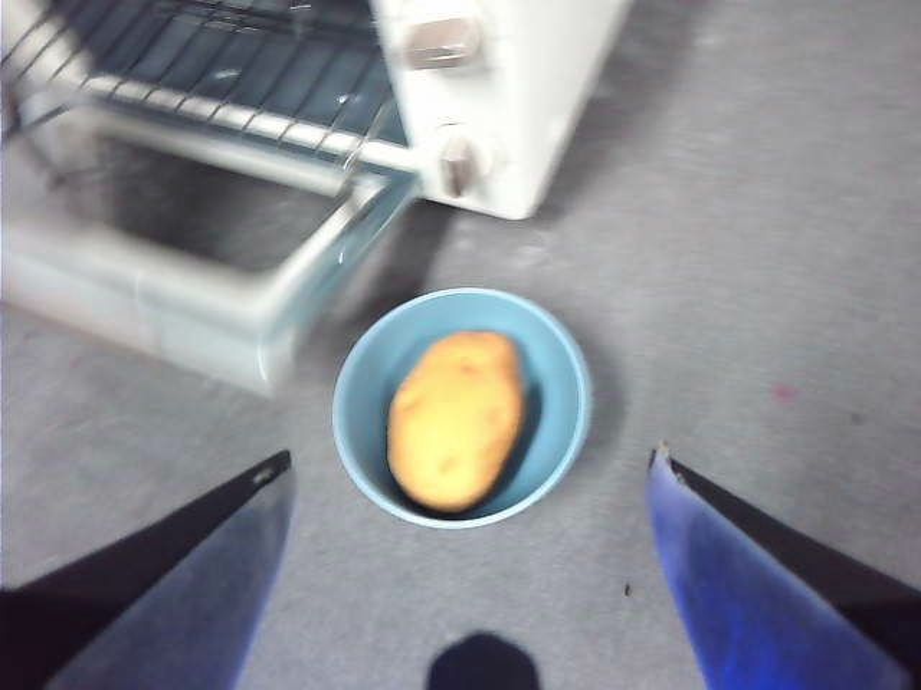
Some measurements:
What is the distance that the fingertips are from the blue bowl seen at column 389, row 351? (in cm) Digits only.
21.5
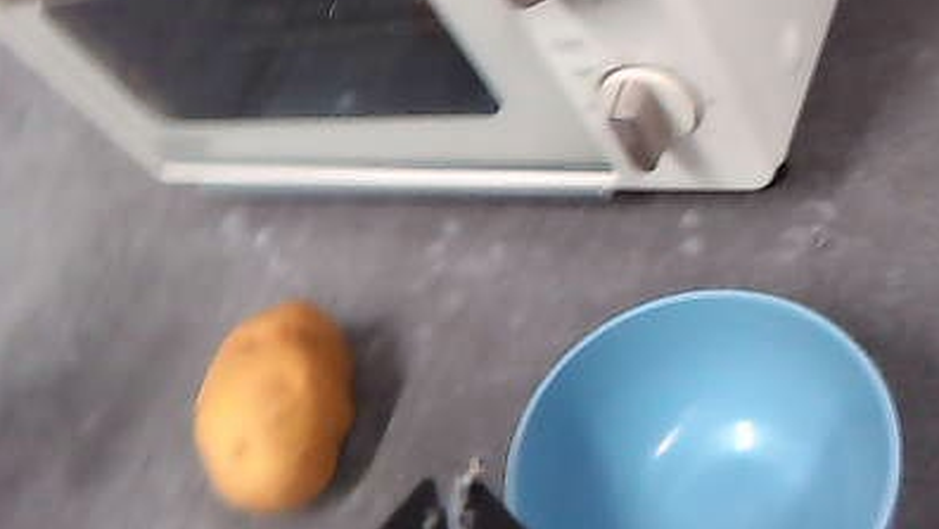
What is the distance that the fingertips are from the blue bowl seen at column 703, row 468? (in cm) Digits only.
26.2
